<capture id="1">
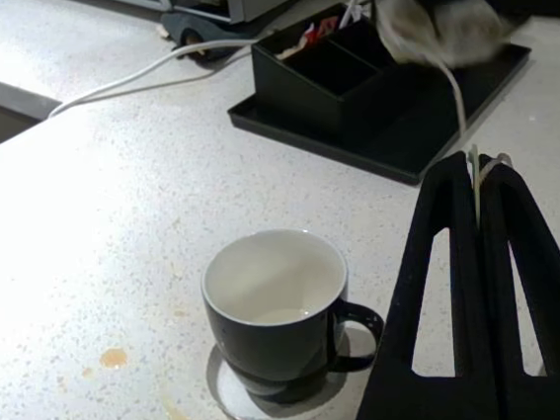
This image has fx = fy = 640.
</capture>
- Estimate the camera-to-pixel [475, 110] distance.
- 72.7cm
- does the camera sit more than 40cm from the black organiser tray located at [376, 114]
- Yes
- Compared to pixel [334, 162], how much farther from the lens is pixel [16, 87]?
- 19.0cm
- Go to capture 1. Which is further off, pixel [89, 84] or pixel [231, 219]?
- Pixel [89, 84]
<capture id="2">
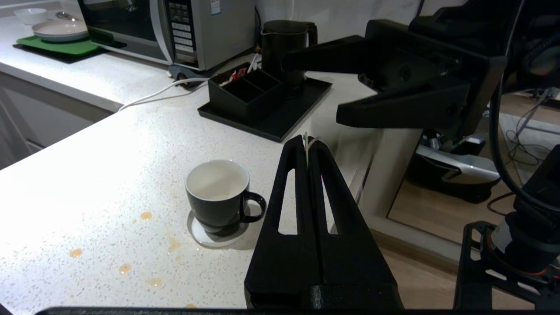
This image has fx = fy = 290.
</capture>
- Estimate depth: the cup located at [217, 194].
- 40.4cm
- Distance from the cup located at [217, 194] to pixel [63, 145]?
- 42.8cm
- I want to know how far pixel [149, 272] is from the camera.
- 39.6cm
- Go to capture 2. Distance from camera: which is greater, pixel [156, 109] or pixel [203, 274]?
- Pixel [156, 109]
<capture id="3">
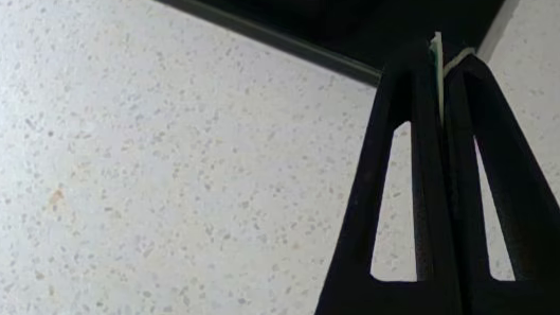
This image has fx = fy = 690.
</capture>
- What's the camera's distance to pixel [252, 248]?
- 37.5cm
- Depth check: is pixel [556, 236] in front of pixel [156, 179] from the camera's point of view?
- Yes
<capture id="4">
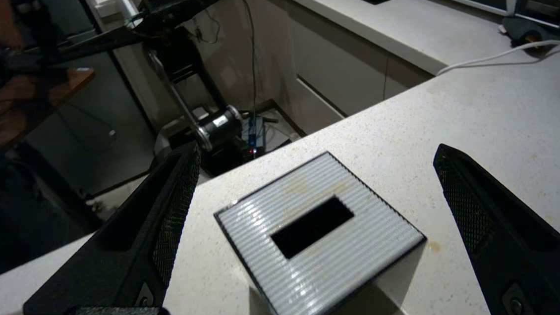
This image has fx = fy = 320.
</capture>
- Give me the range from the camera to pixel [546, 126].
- 51.9cm
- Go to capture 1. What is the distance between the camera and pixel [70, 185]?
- 68.0cm
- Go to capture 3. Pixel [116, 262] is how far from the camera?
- 37.2cm
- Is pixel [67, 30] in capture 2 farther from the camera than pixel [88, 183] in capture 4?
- No
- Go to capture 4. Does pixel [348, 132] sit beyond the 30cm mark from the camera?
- Yes
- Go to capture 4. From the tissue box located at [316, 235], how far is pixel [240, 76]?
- 173.0cm
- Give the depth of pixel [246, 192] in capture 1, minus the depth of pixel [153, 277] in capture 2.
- 25.9cm
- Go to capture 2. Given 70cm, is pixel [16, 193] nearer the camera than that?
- Yes
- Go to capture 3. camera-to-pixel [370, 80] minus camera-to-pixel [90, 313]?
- 8.2cm
